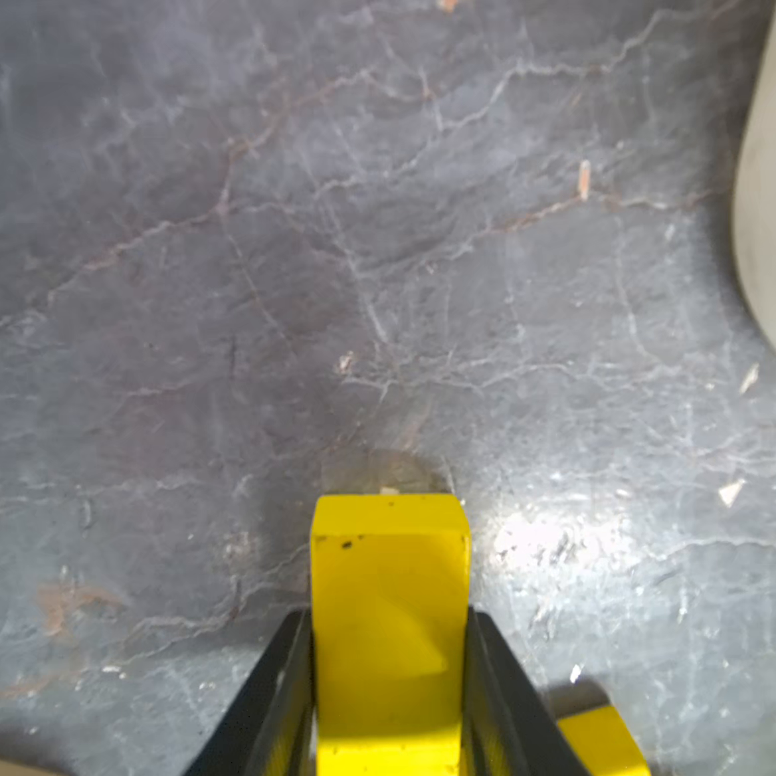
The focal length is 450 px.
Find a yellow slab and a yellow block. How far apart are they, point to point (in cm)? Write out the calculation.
Yellow slab: pixel (596, 732), depth ≈ 10.3 cm
Yellow block: pixel (388, 543), depth ≈ 8.2 cm
Gap across the image ≈ 6.8 cm
Depth gap = 10.3 - 8.2 = 2.1 cm
Straight-line distance = √(gap across the image² + depth gap²) = √(6.8² + 2.1²) = 7.1 cm
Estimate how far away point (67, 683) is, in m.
0.101
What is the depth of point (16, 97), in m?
0.077
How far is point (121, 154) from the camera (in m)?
0.080
